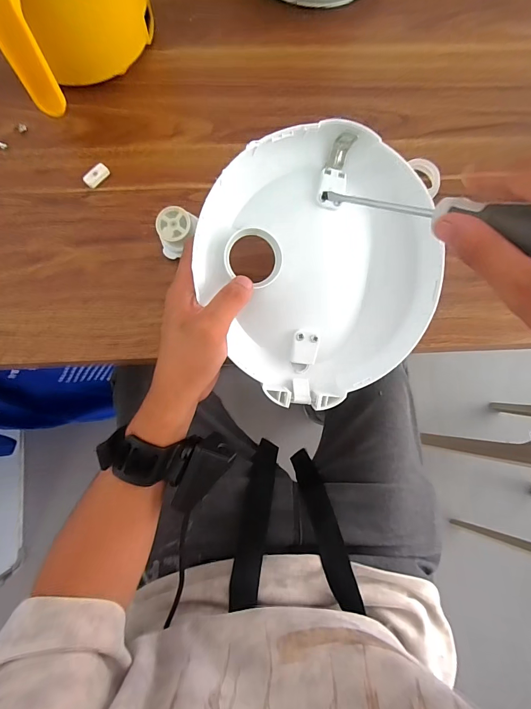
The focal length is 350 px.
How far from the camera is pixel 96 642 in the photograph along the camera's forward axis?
0.857ft

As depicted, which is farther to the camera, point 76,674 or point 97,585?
point 97,585

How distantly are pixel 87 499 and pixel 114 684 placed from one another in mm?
140

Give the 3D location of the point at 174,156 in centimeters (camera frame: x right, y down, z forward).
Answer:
(-9.4, -20.6, 36.1)

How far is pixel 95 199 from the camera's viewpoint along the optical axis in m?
0.352

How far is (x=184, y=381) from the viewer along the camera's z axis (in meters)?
0.256

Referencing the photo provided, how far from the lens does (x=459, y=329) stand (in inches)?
13.16

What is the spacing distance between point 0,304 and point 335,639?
1.364 feet

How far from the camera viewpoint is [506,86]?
39.5 centimetres

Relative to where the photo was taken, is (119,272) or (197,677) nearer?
(197,677)

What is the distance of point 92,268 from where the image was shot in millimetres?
339

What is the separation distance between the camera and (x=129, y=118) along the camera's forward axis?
36.9 centimetres

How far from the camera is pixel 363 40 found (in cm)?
39.6

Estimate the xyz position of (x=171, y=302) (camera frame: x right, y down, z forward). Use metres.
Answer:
(-0.072, -0.040, 0.266)

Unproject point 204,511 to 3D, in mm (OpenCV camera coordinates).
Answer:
(-80, 207, 458)

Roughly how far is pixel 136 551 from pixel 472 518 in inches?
38.07

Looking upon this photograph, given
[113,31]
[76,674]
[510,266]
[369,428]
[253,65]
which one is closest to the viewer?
[510,266]

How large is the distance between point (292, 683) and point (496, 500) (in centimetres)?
87.1

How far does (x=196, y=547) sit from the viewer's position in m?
0.432

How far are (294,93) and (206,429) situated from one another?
450 mm

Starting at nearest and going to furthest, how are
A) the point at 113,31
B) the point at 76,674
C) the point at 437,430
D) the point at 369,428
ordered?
the point at 76,674, the point at 113,31, the point at 369,428, the point at 437,430

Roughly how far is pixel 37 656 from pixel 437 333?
16.16 inches

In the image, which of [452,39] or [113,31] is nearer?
[113,31]
